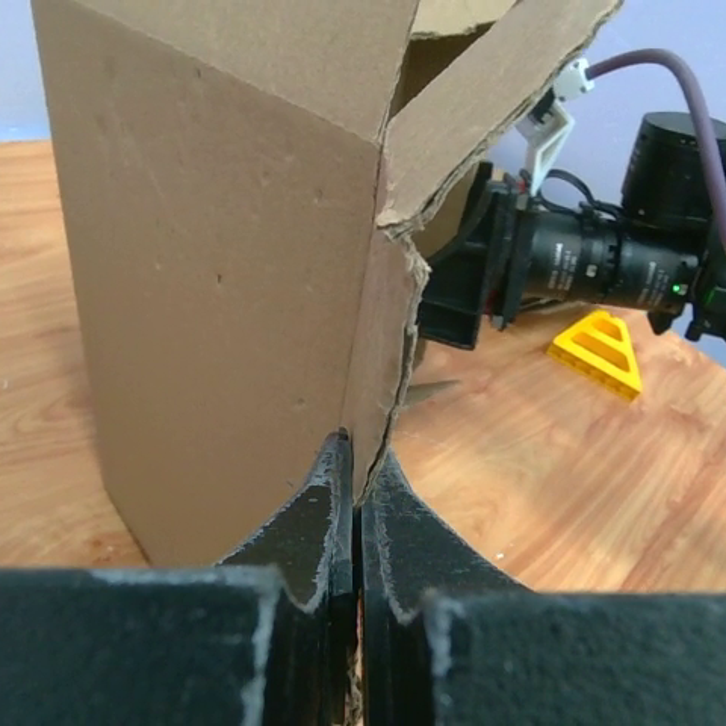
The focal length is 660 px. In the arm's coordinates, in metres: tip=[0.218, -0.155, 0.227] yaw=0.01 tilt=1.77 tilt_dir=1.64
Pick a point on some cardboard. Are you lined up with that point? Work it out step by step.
Cardboard: at (256, 182)
Spot straight below the gripper: (358, 446)
Gap right in the picture ≈ -0.037 m
Gap up in the picture ≈ 0.041 m
Picture right, in the arm's axes = (cos(yaw), sin(yaw)) = (cos(0.01), sin(0.01)) = (1.000, 0.010)
Picture up, in the arm's axes = (-sin(yaw), cos(yaw)) = (-0.010, 1.000)
Move = gap right * picture right + gap up * picture up = -0.037 * (1.000, 0.010) + 0.041 * (-0.010, 1.000) = (-0.037, 0.041) m
Target = tip + move = (0.218, -0.155) + (-0.037, 0.041) = (0.181, -0.114) m
Distance to move = sqrt((-0.037)^2 + 0.041^2) = 0.055 m
Lined up (within 0.02 m)? 0.055 >= 0.02, so no
